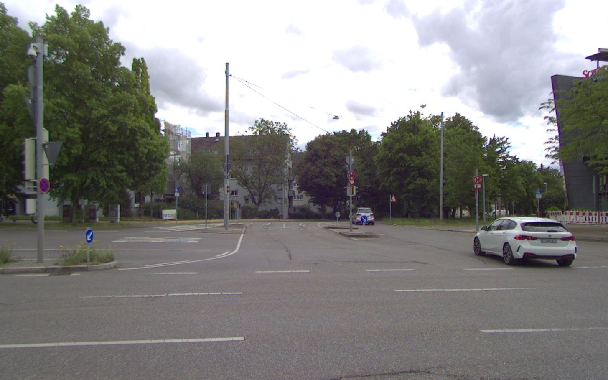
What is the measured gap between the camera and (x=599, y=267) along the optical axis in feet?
39.6

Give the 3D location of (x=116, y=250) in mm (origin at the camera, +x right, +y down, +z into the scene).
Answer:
(-6889, 2118, 14649)

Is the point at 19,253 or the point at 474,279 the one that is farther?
the point at 19,253

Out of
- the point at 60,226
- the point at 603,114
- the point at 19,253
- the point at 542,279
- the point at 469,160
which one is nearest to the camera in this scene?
the point at 542,279

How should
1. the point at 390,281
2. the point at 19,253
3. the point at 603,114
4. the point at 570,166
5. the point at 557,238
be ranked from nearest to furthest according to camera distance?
the point at 390,281, the point at 557,238, the point at 19,253, the point at 603,114, the point at 570,166

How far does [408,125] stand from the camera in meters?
45.9

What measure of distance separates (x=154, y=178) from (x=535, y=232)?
30930 mm

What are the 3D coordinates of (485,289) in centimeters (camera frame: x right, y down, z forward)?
(365, 192, 851)

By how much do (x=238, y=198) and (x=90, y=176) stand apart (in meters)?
41.8

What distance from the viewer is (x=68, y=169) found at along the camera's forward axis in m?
26.5

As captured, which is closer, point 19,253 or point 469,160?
point 19,253

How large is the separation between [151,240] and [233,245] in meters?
4.09

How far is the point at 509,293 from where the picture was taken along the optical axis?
322 inches

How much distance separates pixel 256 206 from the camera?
5690 centimetres

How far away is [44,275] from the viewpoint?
385 inches

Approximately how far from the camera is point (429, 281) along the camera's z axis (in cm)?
965

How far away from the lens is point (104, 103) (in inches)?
1012

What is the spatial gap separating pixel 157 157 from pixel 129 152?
2083 mm

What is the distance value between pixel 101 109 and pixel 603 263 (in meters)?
25.6

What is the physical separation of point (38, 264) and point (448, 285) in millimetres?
10453

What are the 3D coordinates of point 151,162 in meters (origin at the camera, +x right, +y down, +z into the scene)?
(-10.70, -1.87, 28.33)

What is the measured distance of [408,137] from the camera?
146ft

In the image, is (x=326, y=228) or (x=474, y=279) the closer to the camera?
(x=474, y=279)
